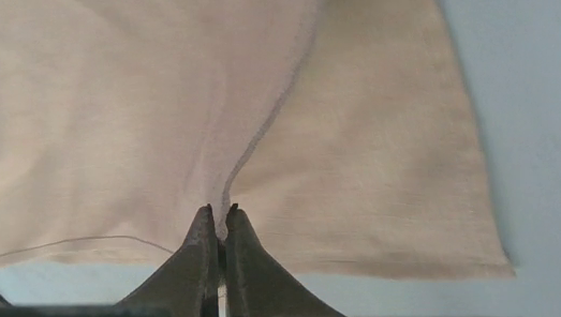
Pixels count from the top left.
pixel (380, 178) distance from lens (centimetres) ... 20.5
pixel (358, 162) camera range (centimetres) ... 20.5
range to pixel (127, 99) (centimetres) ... 23.7
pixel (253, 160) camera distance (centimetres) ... 22.9
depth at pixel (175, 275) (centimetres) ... 8.8
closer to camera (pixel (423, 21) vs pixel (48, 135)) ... pixel (423, 21)
